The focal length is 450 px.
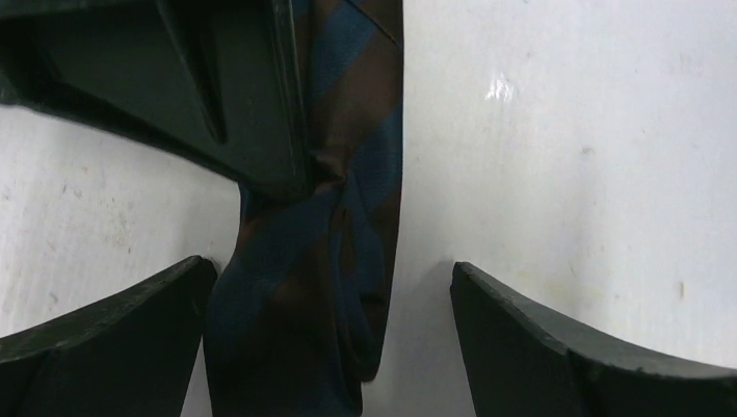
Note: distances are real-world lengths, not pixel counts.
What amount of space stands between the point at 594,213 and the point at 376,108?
0.282 feet

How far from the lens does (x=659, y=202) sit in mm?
167

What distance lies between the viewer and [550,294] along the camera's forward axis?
0.157 meters

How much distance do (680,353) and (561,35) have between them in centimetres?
12.2

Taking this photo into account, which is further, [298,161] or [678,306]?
[678,306]

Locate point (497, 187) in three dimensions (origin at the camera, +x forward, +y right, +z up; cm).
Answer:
(16.4, 4.6, 0.7)

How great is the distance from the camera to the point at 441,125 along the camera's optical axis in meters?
0.167

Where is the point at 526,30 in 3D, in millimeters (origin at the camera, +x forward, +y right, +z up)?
(177, 61, 68)

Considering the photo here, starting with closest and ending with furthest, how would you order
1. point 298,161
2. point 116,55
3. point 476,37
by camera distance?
point 116,55 → point 298,161 → point 476,37

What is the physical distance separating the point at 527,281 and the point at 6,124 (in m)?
0.195

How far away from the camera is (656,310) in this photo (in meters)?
0.158

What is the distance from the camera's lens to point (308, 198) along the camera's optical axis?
0.141 metres

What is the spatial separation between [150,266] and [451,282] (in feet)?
0.339

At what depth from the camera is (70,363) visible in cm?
7.1

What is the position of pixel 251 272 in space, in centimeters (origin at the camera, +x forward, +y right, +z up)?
(13.1, -3.5, -1.9)

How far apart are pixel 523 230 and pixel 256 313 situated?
0.096 meters

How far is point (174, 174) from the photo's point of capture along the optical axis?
156mm

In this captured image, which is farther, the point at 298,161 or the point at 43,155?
the point at 43,155

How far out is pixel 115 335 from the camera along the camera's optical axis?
0.085m

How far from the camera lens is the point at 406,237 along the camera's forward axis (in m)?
0.158

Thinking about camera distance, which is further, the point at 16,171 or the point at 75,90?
the point at 16,171

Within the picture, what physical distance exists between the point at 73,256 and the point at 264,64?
0.102 meters

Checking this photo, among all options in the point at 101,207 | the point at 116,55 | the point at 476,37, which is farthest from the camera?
the point at 476,37
